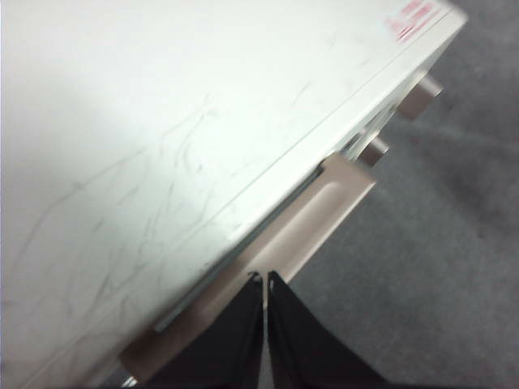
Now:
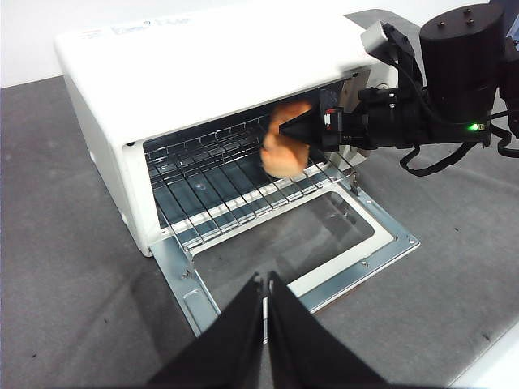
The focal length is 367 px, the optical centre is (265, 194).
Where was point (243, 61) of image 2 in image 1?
[167, 101]
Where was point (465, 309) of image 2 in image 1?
[506, 362]
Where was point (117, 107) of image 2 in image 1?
out of view
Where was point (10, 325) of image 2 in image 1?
out of view
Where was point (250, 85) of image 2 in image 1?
[201, 185]
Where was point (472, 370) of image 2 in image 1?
out of view
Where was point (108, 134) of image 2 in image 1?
out of view
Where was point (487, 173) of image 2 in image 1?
[495, 139]
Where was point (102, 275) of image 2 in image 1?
out of view
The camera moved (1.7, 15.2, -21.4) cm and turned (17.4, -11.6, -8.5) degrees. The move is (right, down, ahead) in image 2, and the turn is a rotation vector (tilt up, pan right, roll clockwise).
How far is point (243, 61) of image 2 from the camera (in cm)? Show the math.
Same point in image 1: (167, 101)
Lens distortion: small
Without the rotation = (167, 101) rotated by (-17.4, 11.6, 8.5) degrees = (251, 208)
Disparity in y = 208 - 61 = 147 px
Pixels from centre = 208 - 194 = 14 px
Depth = (focal length · move down - pixels from centre · move ahead) / disparity = (367 · 15.2 - 14 · (-21.4)) / 147 = (5578.4 - (-299.6)) / 147 = 5878 / 147 = 40.0 cm
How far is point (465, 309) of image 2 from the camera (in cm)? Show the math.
Same point in image 1: (506, 362)
Lens distortion: small
Without the rotation = (506, 362) rotated by (-17.4, 11.6, 8.5) degrees = (671, 648)
Disparity in y = 648 - 309 = 339 px
Pixels from centre = 648 - 194 = 454 px
Depth = (focal length · move down - pixels from centre · move ahead) / disparity = (367 · 15.2 - 454 · (-21.4)) / 339 = (5578.4 - (-9715.6)) / 339 = 15294 / 339 = 45.1 cm
